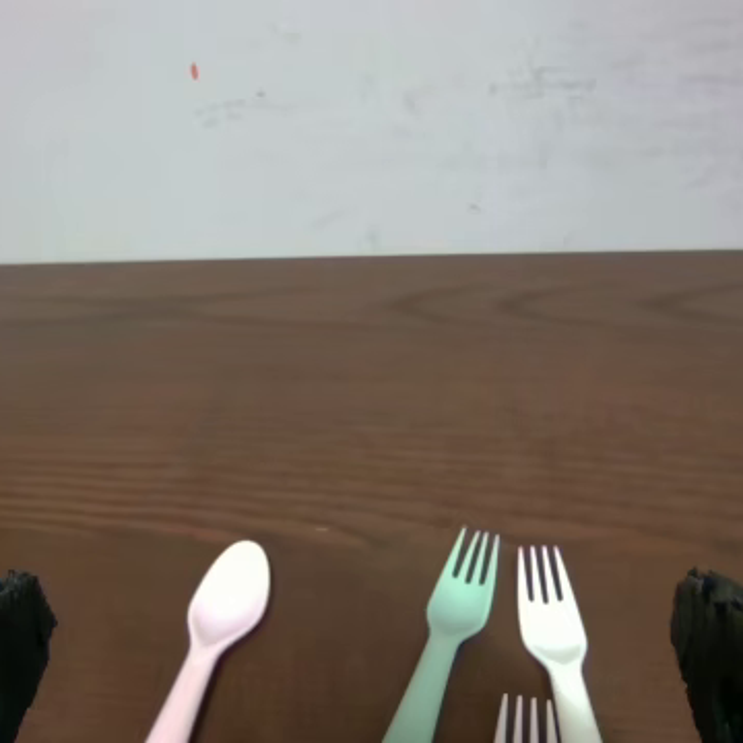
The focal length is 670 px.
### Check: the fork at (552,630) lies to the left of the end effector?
no

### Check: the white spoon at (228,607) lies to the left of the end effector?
yes

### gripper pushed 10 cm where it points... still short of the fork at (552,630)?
yes

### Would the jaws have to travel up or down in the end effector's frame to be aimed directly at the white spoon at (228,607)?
down

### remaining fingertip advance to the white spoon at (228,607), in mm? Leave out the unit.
145

